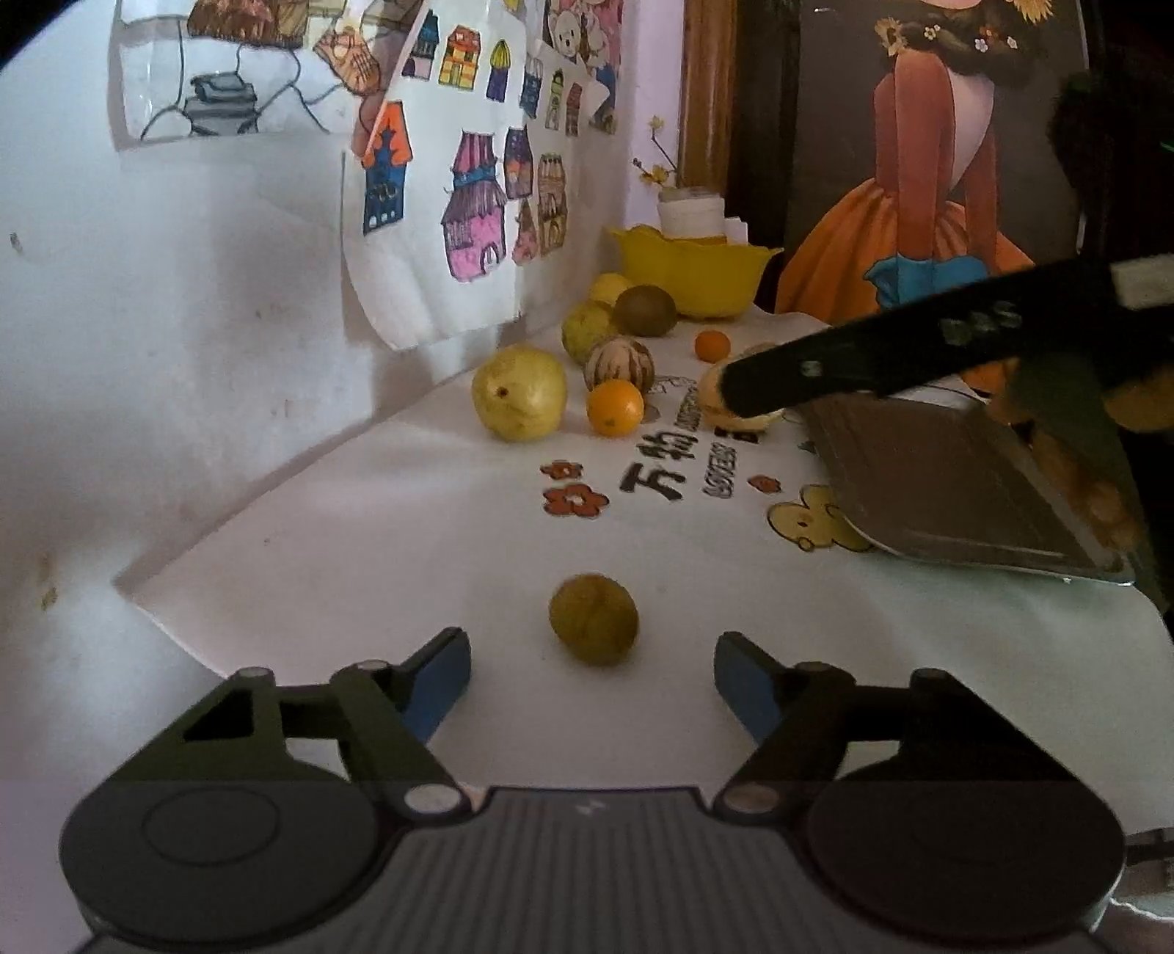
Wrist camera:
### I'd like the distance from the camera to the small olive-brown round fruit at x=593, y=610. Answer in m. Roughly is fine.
0.16m.

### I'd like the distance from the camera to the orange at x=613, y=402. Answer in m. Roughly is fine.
0.31m.

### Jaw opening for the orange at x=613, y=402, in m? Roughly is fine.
0.03m.

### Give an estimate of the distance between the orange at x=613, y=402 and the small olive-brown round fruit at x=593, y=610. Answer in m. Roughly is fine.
0.17m.

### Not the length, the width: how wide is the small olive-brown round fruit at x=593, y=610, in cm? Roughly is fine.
3cm.

